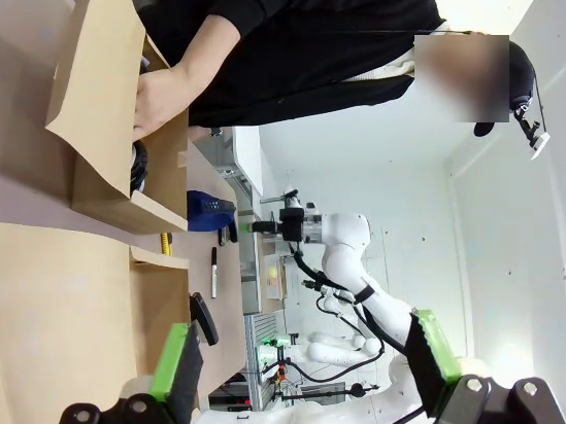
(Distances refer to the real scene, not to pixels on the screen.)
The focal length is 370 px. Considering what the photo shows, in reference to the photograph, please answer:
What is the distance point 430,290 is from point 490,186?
102.2 cm

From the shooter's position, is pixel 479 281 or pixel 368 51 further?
pixel 479 281

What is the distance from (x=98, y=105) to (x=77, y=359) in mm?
224

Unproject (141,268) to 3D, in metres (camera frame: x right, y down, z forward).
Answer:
(-0.218, 0.085, 0.544)

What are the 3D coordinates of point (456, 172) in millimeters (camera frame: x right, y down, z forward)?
(1561, -371, 3125)

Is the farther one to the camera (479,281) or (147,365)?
(479,281)

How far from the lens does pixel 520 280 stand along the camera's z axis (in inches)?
83.79

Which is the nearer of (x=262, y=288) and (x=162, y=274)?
(x=162, y=274)

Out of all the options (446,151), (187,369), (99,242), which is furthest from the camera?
(446,151)

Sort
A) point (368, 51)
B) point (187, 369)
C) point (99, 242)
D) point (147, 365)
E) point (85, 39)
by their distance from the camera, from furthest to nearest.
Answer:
point (368, 51)
point (147, 365)
point (99, 242)
point (85, 39)
point (187, 369)

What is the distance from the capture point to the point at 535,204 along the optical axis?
195.1 cm

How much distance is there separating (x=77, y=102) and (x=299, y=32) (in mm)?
550

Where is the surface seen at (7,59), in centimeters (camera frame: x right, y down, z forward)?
(-28.5, -16.3, 29.0)

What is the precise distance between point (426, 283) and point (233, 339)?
2.395m

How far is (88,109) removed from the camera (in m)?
0.278

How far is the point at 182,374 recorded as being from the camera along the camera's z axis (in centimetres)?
11.0

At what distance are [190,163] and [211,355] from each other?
1.509ft

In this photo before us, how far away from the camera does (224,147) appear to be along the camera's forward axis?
68.66 inches

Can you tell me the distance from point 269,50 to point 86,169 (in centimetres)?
47.8

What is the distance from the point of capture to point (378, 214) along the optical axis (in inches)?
126.98

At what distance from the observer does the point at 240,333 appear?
114.2 centimetres

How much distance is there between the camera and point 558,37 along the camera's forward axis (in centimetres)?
149.5

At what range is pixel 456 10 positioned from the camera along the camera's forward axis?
6.140ft
